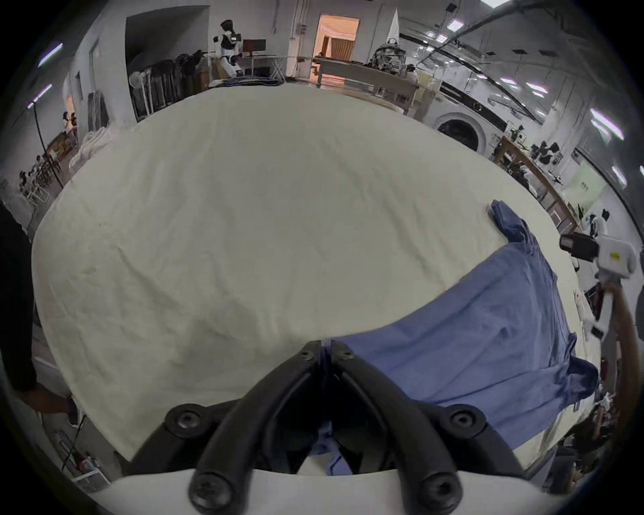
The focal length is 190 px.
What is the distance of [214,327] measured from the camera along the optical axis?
134mm

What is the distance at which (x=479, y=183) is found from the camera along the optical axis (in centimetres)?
38.7

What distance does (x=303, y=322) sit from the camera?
0.496ft

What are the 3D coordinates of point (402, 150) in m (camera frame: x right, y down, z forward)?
(0.178, -0.239, 0.359)

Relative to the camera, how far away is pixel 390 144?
0.36m

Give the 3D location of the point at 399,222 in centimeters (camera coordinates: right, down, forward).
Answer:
(9.9, -4.5, 22.7)

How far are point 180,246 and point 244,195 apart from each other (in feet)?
0.31

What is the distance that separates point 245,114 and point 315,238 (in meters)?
0.38

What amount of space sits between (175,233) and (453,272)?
32.7 cm

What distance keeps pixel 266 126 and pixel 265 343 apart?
0.37 metres

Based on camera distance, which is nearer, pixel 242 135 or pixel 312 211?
pixel 312 211

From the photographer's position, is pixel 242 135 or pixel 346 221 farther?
pixel 242 135

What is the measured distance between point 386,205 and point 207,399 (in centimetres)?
28.7

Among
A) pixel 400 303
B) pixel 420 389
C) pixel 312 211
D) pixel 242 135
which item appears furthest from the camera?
pixel 242 135

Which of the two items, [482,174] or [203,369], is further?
[482,174]

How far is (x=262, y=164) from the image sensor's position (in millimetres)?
240

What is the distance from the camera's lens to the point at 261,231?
186mm

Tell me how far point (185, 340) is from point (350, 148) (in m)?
0.36

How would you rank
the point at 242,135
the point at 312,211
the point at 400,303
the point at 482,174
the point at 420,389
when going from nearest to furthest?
the point at 420,389 → the point at 400,303 → the point at 312,211 → the point at 242,135 → the point at 482,174

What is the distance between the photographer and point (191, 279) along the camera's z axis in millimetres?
147

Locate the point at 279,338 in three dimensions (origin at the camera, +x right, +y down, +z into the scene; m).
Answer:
(-0.034, 0.065, 0.142)

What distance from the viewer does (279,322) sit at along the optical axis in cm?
14.8

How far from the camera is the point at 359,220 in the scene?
0.22 m
